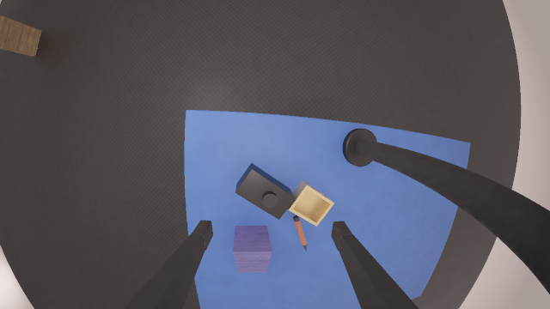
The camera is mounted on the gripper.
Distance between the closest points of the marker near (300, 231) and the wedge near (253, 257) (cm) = 6.4
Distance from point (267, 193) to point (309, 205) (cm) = 13.5
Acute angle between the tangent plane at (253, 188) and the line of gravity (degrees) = 90
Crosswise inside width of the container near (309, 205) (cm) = 5.3
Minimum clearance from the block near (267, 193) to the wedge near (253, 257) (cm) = 4.9
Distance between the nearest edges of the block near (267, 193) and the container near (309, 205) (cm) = 1.2
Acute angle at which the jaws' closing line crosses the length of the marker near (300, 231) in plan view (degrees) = 72
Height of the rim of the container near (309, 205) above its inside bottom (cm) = 3.1
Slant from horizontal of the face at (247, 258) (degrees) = 35
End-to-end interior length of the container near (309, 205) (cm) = 6.8
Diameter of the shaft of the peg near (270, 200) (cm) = 2.8
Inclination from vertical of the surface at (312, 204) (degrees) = 90
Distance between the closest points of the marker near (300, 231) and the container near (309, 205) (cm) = 0.9
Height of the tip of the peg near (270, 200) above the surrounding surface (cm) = 1.4
